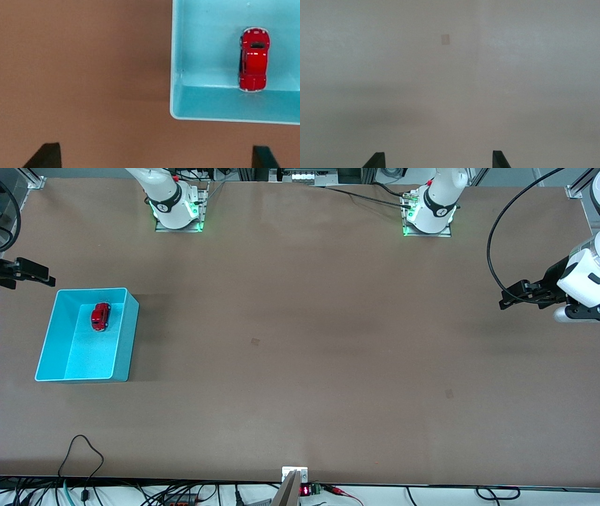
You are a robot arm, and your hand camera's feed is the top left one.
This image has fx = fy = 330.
the toy at pixel (253,59) left/right of gripper - Right
TCP to the toy at pixel (253,59) along tool axis - 0.353 meters
